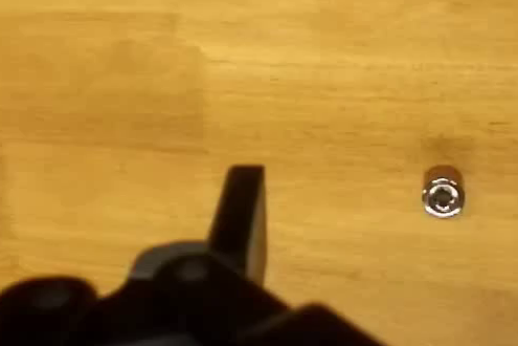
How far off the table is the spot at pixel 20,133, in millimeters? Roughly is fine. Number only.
0
